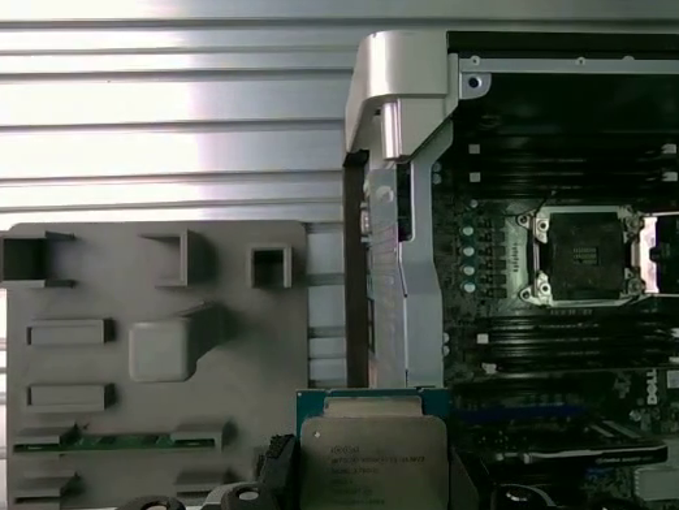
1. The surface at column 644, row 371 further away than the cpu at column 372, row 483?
yes
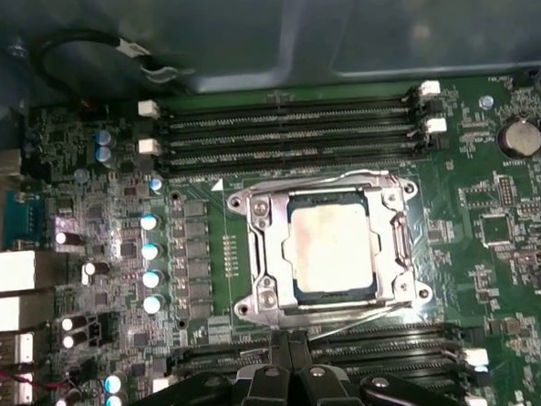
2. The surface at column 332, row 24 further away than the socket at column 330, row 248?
no
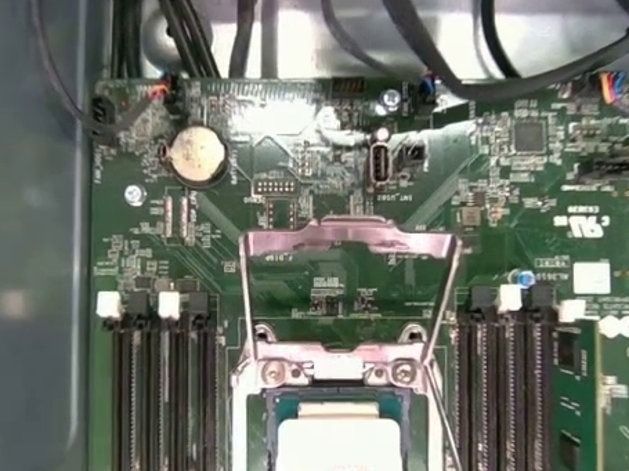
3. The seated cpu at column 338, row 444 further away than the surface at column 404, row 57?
no
